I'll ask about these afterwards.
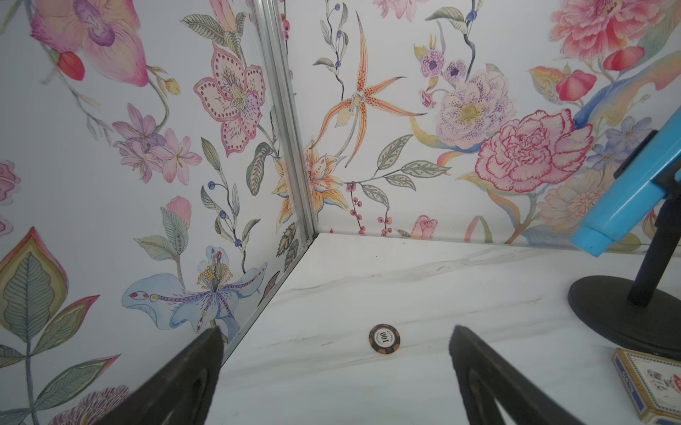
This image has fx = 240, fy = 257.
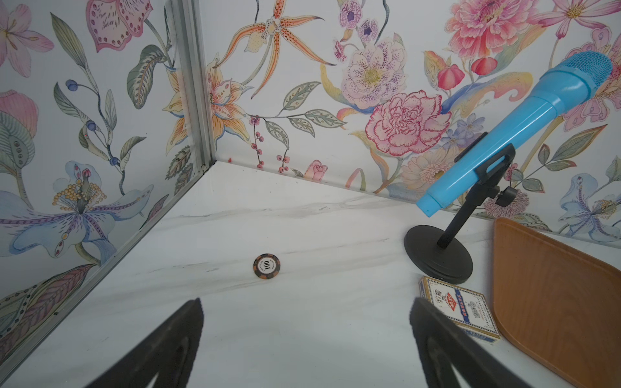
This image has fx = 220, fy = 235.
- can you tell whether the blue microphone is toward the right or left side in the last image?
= right
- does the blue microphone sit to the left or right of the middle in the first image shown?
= right
